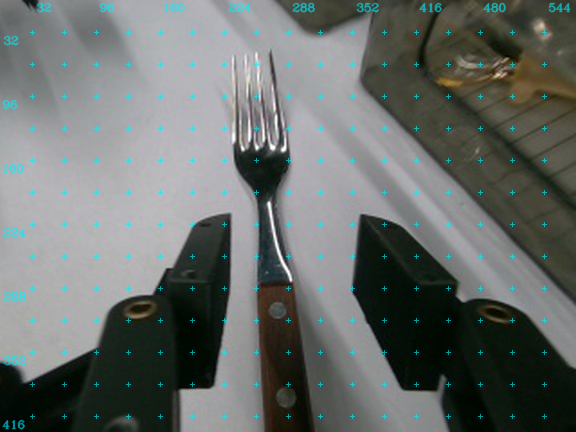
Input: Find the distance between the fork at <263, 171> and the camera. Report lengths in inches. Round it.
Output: Around 7 in.
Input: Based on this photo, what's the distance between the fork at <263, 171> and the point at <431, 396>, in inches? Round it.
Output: That's roughly 4 in.
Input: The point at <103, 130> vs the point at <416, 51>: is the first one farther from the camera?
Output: Yes
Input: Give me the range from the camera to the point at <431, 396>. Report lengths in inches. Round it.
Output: 5 in.
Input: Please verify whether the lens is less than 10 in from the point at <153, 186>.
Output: Yes
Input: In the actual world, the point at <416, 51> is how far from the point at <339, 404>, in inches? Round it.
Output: Roughly 5 in.
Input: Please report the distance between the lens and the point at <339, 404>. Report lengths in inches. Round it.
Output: Maybe 5 in.
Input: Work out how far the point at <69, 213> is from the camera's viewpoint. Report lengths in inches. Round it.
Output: Roughly 6 in.
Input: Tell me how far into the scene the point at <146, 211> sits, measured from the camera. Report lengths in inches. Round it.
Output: Somewhere near 6 in.
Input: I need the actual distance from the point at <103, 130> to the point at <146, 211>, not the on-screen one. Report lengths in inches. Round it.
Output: About 2 in, straight-line.
